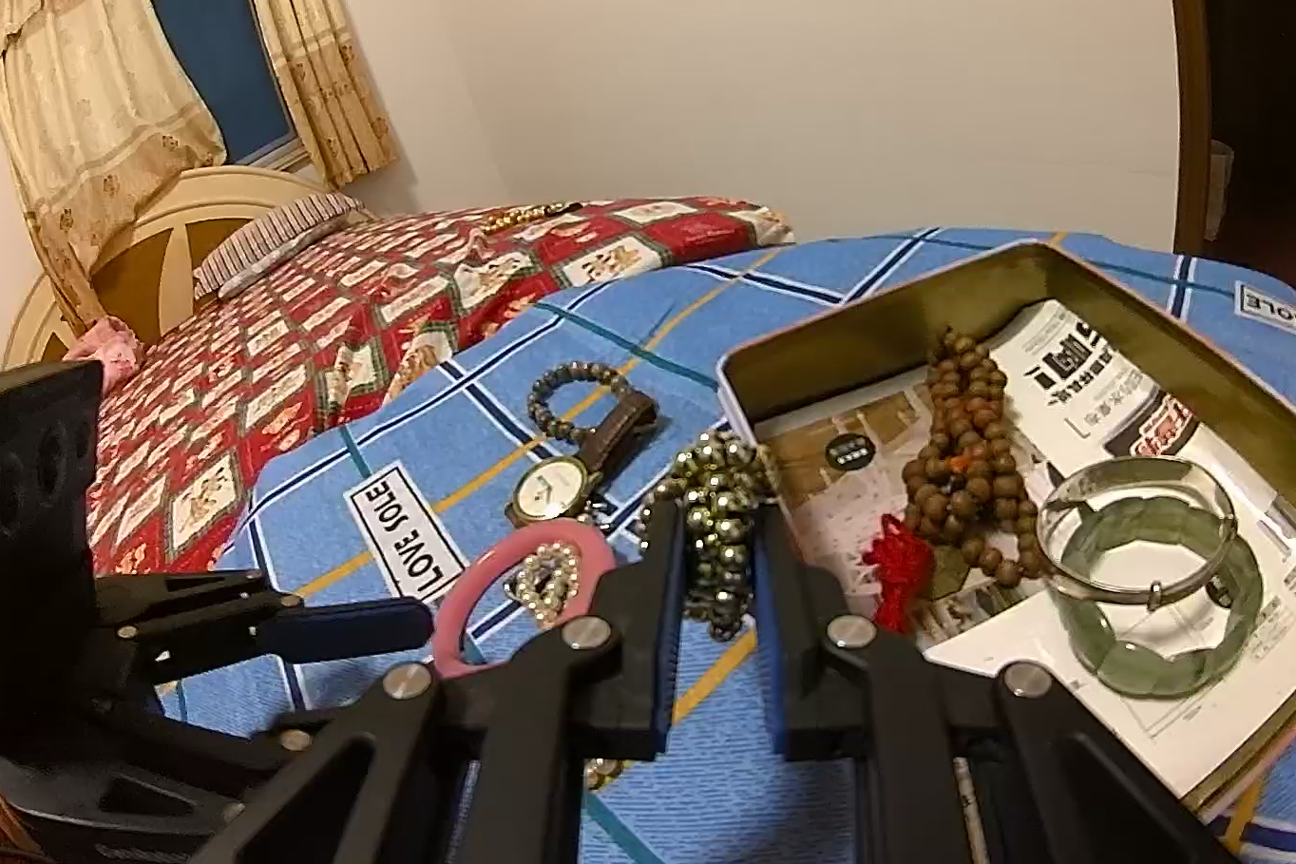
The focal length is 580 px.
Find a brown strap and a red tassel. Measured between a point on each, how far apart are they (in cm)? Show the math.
Brown strap: at (632, 413), depth ≈ 24.8 cm
Red tassel: at (902, 559), depth ≈ 15.3 cm
Gap across the image ≈ 9.4 cm
Depth gap = 24.8 - 15.3 = 9.5 cm
Distance = √(gap across the image² + depth gap²) = √(9.4² + 9.5²) = 13.4 cm
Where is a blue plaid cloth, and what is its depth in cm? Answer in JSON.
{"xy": [712, 851], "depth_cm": 10.9}
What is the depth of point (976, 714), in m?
0.062
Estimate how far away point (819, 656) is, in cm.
7.6
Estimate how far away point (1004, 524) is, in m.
0.163
